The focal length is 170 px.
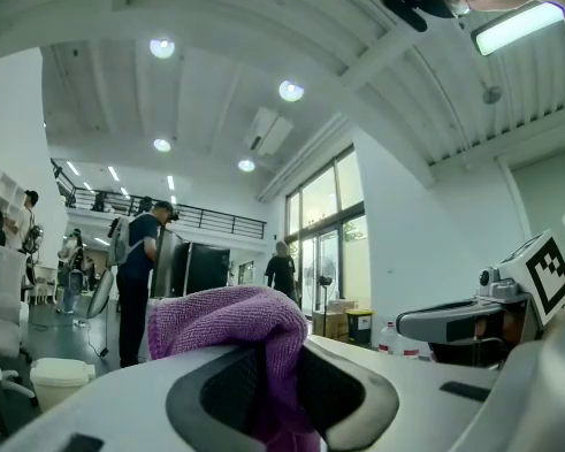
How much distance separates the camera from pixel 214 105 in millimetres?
4403

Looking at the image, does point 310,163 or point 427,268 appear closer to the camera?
point 427,268

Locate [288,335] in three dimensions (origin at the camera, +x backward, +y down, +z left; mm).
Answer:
(-84, 60, -4)

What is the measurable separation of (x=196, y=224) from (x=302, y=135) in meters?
4.641

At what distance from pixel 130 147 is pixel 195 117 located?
2818 mm

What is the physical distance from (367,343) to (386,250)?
5.258 feet

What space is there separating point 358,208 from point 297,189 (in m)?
2.924

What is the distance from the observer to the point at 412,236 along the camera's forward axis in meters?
2.373

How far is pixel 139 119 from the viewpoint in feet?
14.868

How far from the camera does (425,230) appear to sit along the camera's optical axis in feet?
7.255

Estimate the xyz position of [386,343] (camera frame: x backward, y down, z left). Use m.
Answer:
(-1.577, 1.311, -1.221)

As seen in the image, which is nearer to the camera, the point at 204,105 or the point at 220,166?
the point at 204,105

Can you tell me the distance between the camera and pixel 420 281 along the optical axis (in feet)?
6.845

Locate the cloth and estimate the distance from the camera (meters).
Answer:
(226, 314), 0.081 meters

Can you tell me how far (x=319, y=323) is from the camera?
277.5 cm

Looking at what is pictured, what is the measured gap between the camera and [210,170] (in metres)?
6.214

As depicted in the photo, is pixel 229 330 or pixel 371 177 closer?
pixel 229 330

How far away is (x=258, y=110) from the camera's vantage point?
14.202ft
